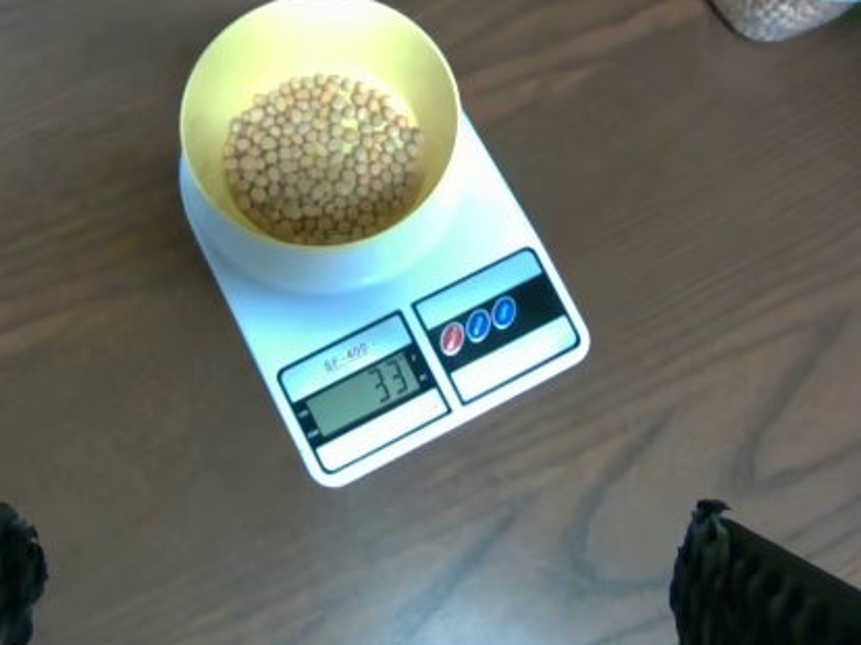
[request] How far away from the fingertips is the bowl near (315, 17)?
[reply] Around 0.268 m.
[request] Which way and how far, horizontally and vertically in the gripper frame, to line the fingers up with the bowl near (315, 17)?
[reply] Left 0.021 m / up 0.060 m.
